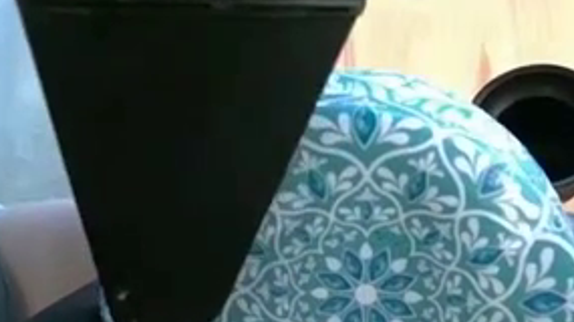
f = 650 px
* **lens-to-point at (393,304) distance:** 3 inches
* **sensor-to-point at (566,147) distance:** 6 inches
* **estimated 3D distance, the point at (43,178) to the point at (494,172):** 65 inches
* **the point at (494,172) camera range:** 3 inches
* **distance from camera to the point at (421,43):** 15 inches
